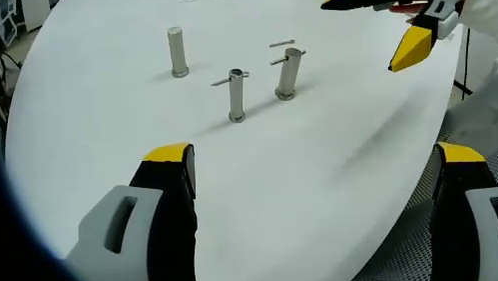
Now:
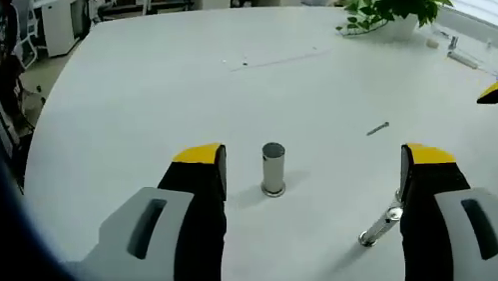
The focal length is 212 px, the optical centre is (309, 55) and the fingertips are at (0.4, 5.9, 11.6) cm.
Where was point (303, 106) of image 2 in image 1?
[227, 24]
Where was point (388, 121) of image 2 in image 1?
[295, 39]
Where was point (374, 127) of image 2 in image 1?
[280, 42]
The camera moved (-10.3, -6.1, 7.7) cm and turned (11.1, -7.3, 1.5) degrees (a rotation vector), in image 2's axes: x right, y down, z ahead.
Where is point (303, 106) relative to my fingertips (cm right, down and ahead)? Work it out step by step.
Match in image 1: (227, 24)
Lens distortion: too large to triangulate
Depth by eye: about 33.7 cm
Right of the camera = (x - centre x) * depth / focal length = (303 - 309) * 33.7 / 212 = -1.0 cm
Down from the camera = (y - centre y) * depth / focal length = (106 - 55) * 33.7 / 212 = 8.1 cm
From the fingertips = (right, down, depth) - fingertips = (-1.0, 8.1, 33.7) - (0.4, 5.9, 11.6) = (-1.4, 2.2, 22.1) cm
Between the fingers? no
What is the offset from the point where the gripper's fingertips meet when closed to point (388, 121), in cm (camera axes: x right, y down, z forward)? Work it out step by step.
Match in image 1: (295, 39)
Lens distortion: too large to triangulate
Depth by eye: about 32.4 cm
Right of the camera: about 13.1 cm
Down from the camera: about 11.0 cm
From the fingertips = (right, down, depth) - fingertips = (13.1, 11.0, 32.4) - (0.4, 5.9, 11.6) = (12.7, 5.1, 20.8) cm
Between the fingers? no
